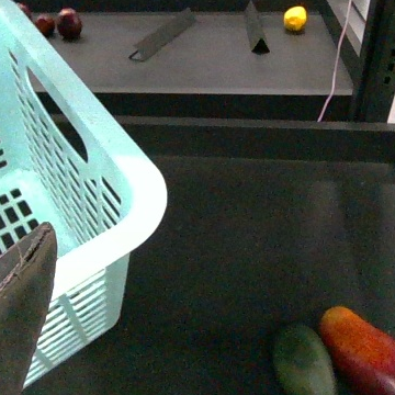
Query: the move, not forward, that aims the claw at the green fruit at (x=304, y=362)? Reply in plain English.
Result: Correction is 9.6 centimeters to the right and 33.7 centimeters down.
Query: the move, not forward, that aims the claw at the red-orange fruit at (x=370, y=353)? Reply in plain English.
Result: Correction is 16.2 centimeters to the right and 33.1 centimeters down.
